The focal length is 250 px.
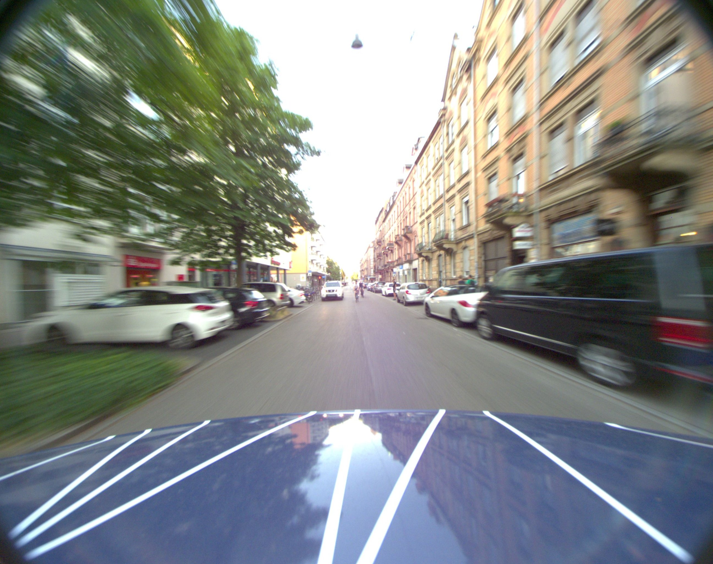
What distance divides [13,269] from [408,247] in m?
32.8

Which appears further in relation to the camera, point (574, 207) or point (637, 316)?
point (574, 207)

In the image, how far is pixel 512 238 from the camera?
12.7 metres

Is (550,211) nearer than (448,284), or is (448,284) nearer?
(550,211)

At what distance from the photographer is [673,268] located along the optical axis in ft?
9.15

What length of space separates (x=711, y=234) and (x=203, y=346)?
12.6 m

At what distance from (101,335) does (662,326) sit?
31.6 feet

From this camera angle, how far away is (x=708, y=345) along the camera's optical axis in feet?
9.10

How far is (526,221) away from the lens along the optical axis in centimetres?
1148

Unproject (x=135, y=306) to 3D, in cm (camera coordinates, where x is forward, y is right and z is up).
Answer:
(579, -514, -50)

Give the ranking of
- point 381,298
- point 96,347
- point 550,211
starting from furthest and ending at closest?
1. point 381,298
2. point 550,211
3. point 96,347

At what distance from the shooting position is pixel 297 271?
47692 millimetres

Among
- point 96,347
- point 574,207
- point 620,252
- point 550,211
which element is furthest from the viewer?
point 550,211

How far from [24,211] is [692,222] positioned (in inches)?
500

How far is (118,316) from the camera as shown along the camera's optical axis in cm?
569

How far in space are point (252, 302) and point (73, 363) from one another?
4455 millimetres

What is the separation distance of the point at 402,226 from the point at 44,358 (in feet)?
123

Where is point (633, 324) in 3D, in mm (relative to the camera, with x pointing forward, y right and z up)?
(3034, 3345, -481)

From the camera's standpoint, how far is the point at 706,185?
5791 mm

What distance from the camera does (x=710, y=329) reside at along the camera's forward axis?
2673 millimetres

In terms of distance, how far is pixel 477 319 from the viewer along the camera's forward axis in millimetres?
6866

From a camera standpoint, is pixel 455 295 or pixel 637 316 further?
pixel 455 295

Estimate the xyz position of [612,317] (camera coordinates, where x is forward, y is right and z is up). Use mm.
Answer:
(3328, 3379, -439)
